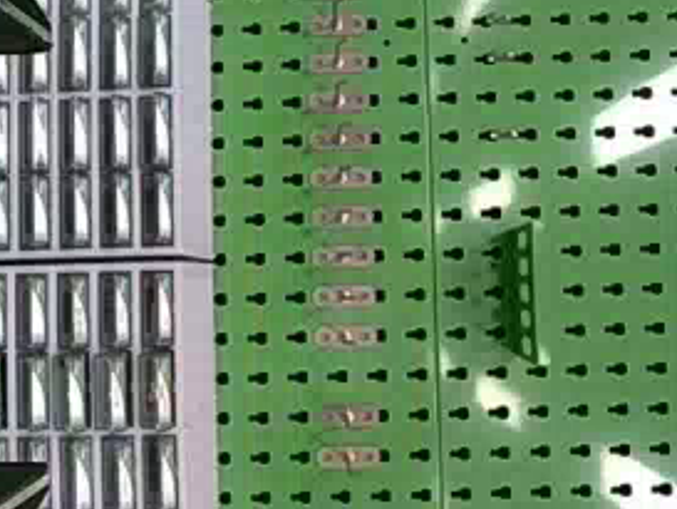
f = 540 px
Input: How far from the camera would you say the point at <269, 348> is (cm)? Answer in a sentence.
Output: The point at <269, 348> has a depth from the camera of 66.9 centimetres.
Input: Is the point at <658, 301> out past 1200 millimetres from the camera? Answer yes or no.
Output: no
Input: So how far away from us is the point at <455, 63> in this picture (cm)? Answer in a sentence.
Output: The distance from the camera to the point at <455, 63> is 69.3 centimetres.
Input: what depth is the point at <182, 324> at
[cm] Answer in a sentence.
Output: The point at <182, 324> sits 52.6 centimetres from the camera.
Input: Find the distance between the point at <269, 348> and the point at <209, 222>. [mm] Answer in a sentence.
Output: A straight line from the point at <269, 348> to the point at <209, 222> would be 174 millimetres long.
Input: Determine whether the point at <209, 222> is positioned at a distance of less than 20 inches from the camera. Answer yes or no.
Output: no
